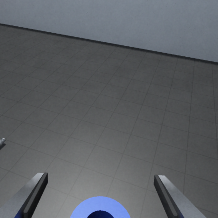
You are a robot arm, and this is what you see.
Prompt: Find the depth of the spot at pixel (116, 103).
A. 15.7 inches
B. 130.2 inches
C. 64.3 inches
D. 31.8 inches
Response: A

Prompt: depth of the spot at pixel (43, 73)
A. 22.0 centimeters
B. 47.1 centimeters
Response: B

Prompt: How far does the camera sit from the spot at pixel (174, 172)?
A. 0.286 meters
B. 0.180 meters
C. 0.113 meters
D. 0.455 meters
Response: A

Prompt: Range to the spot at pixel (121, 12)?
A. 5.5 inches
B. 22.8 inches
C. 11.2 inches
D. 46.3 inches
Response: B

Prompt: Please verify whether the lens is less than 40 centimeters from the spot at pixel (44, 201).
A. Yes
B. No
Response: A

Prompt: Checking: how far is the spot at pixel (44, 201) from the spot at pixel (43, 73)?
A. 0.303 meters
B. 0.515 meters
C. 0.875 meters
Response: A

